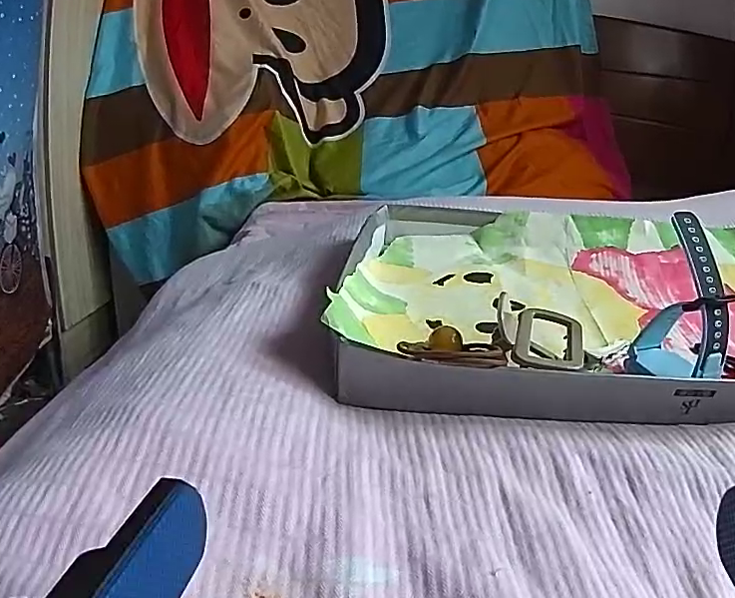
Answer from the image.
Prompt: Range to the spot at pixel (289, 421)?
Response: Approx. 10.2 in

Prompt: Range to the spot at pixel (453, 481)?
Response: Approx. 9.6 in

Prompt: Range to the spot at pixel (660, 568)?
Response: Approx. 7.9 in

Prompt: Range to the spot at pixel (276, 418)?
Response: Approx. 10.2 in

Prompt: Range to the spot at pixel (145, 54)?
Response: Approx. 51.0 in

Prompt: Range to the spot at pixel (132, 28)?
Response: Approx. 50.6 in

